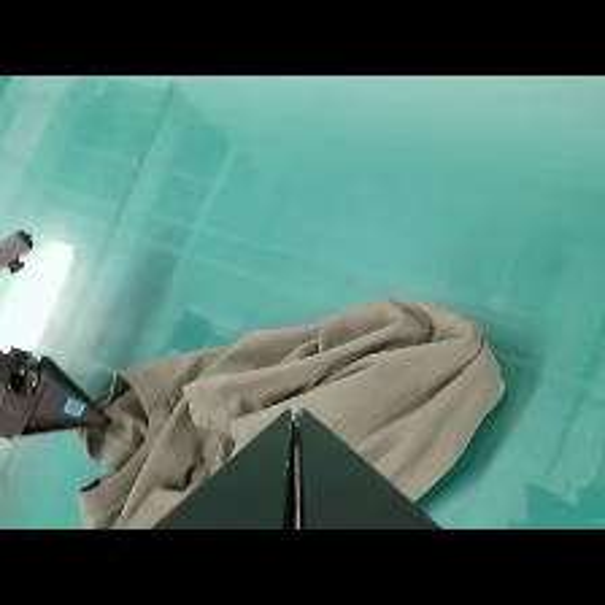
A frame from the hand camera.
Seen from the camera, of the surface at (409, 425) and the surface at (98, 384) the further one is the surface at (98, 384).
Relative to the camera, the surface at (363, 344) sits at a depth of 508mm.
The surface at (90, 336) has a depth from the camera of 670mm.
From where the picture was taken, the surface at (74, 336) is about 678mm away.
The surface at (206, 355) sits 594mm from the camera.
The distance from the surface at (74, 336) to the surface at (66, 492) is 166mm.
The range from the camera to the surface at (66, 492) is 634mm.
